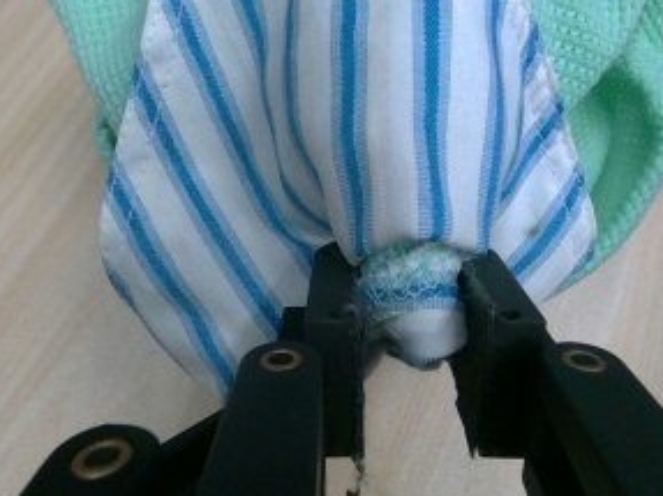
Question: how far away is the striped cloth located at (354, 121) from the camera in this shot
A. 43 mm B. 81 mm
Answer: B. 81 mm

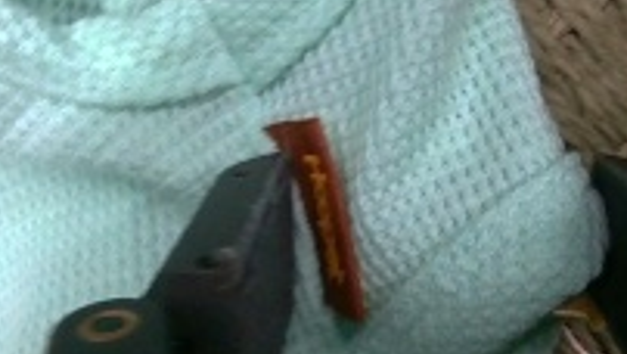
Question: how far away is the small red tag located at (330, 218) from the camera in this shot
A. 131 mm B. 188 mm C. 271 mm D. 91 mm
Answer: D. 91 mm

